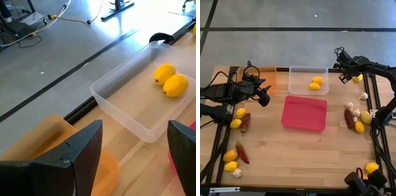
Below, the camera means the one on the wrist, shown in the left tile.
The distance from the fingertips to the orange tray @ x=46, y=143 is 32 cm.
